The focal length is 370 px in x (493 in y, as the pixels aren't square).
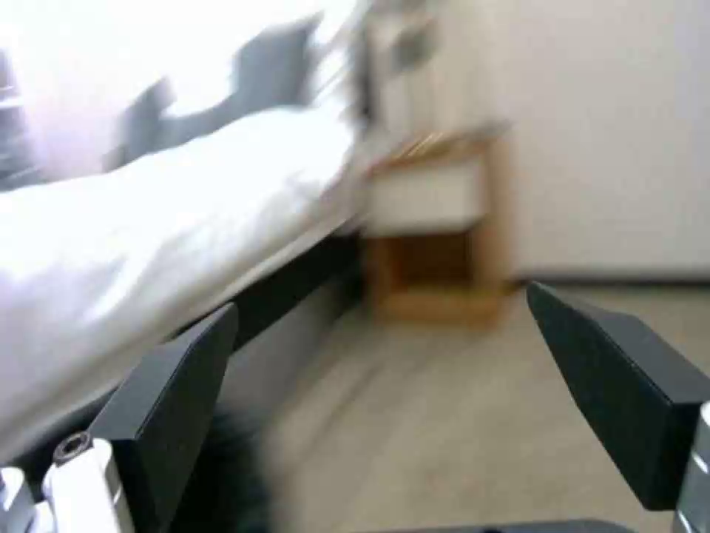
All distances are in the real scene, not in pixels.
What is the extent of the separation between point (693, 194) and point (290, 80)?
1259 millimetres

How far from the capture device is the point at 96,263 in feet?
1.975

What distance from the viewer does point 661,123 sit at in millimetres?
1032

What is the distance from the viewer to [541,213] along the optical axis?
1259 mm

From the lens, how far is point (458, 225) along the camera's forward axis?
42.59 inches

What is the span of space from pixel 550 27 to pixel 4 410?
1.443m

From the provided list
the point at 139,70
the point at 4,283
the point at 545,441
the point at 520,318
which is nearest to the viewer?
the point at 4,283

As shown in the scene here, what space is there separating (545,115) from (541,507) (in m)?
0.930

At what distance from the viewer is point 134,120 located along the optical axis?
1.763 metres

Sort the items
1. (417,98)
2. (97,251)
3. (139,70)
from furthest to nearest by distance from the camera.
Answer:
(139,70)
(417,98)
(97,251)

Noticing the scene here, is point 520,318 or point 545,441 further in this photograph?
point 520,318

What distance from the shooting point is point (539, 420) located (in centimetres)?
79.6

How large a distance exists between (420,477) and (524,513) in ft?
0.644

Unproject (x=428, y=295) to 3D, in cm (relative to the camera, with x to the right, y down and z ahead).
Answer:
(25.9, 8.7, 128.7)

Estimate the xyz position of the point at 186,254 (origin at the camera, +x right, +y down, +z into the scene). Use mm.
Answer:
(-338, -13, 726)

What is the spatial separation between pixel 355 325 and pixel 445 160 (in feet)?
1.914

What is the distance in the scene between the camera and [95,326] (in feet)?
1.934

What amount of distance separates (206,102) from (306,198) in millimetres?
884

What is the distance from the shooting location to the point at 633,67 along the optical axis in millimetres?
1037

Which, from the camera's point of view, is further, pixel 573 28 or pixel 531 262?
pixel 531 262

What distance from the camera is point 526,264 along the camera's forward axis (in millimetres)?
1324

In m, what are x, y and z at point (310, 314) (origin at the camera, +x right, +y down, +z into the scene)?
(-0.147, 0.127, 1.208)
